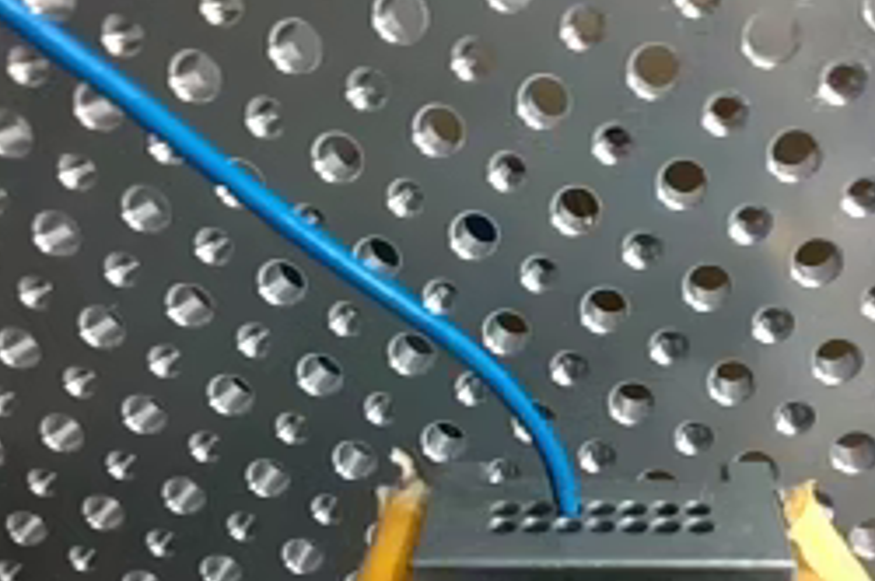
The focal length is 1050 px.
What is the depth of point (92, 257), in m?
0.208
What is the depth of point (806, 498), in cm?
13.0
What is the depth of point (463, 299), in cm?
20.2
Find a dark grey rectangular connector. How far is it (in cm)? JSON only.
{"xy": [670, 561], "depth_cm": 11.3}
